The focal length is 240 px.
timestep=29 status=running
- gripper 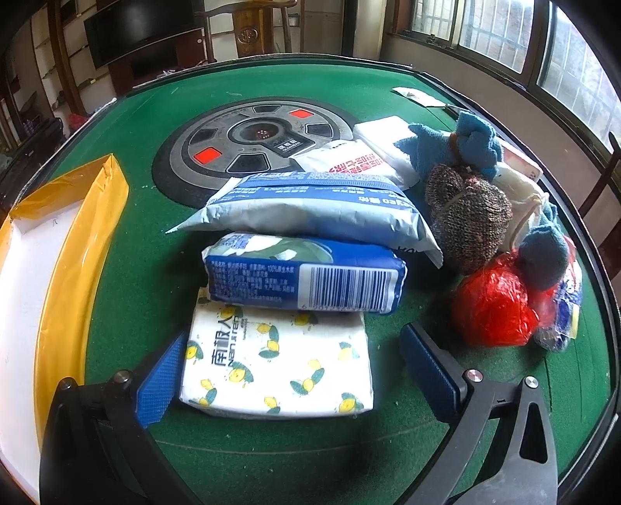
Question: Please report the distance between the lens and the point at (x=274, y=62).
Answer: It's about 0.431 m away.

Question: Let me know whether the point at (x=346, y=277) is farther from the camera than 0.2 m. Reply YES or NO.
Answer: NO

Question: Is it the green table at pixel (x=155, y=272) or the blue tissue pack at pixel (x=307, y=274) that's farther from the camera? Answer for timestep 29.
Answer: The green table is deeper.

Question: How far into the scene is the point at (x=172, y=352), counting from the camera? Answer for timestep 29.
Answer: It's 0.082 m away.

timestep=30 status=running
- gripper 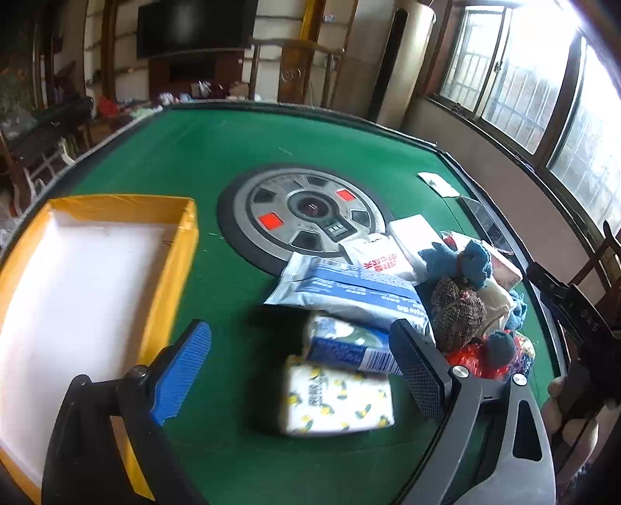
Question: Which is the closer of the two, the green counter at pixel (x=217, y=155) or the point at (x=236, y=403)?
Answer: The point at (x=236, y=403) is closer.

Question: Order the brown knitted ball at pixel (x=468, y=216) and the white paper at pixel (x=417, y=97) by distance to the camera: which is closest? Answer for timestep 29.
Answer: Looks like the brown knitted ball.

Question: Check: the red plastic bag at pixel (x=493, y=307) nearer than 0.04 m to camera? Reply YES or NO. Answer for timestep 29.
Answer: NO

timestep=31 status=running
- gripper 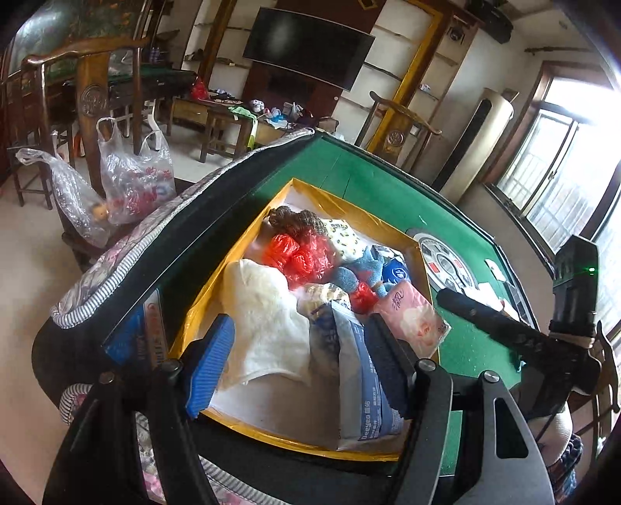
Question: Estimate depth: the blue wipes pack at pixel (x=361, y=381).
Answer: Approximately 0.152 m.

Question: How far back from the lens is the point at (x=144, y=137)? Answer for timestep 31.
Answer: Maybe 0.618 m.

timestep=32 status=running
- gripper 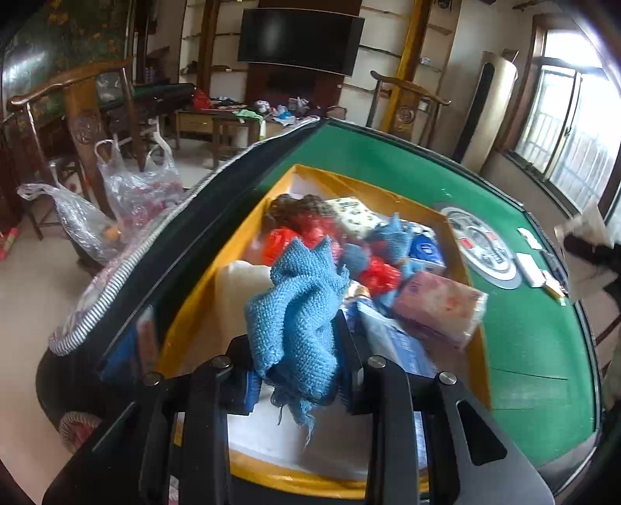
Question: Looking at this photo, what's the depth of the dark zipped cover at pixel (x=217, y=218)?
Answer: Estimated at 0.253 m.

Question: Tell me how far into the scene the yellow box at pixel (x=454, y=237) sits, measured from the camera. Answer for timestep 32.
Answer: Approximately 0.250 m.

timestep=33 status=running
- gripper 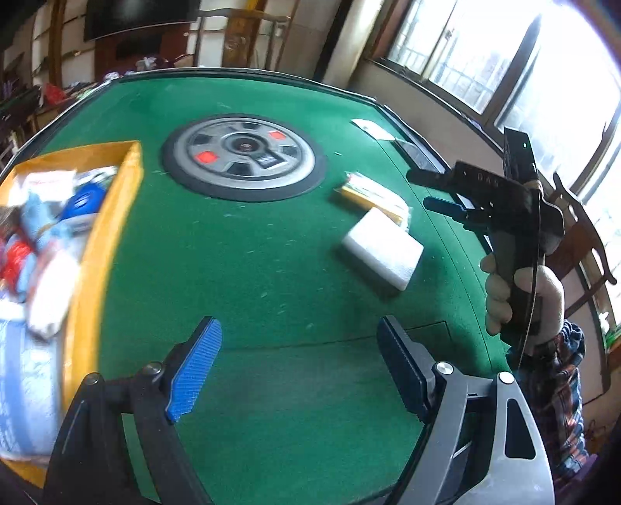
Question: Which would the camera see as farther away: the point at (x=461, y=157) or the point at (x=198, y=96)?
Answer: The more distant is the point at (x=461, y=157).

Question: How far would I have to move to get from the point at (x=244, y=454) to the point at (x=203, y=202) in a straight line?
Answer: Estimated: 0.214 m.

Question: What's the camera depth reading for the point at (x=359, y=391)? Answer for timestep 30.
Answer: 0.136 m or so.

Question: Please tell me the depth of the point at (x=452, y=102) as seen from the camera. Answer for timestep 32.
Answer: It's 1.541 m away.

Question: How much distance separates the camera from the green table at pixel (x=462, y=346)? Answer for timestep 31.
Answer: It's roughly 0.282 m from the lens.

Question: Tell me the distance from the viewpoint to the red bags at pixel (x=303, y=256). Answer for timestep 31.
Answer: That's 0.234 m.

